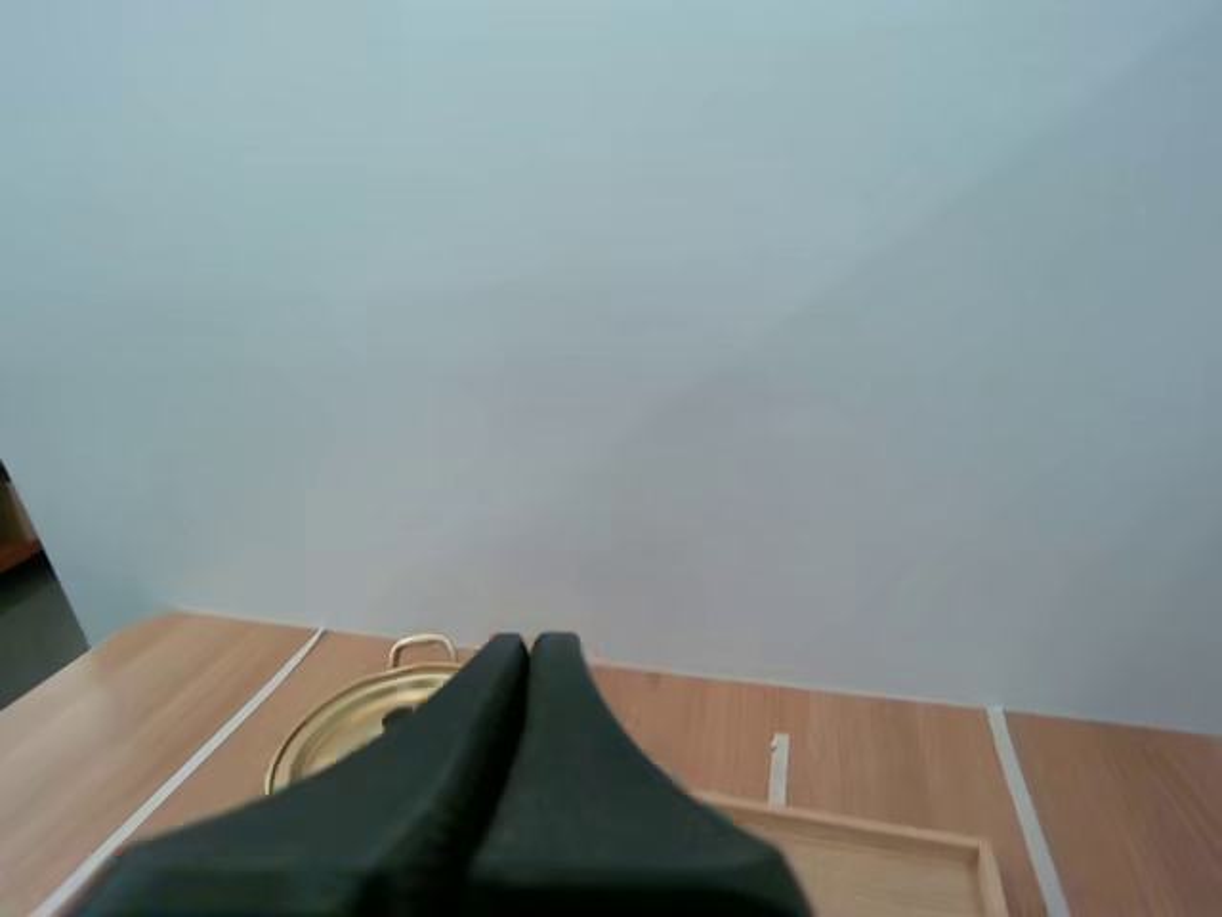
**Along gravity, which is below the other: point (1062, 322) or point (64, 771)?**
Point (64, 771).

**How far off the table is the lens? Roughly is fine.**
0.40 m.

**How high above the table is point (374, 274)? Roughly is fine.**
0.30 m.

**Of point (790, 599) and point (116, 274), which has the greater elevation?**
Point (116, 274).

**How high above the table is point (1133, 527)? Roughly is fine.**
0.14 m.

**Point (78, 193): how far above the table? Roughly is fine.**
0.35 m.

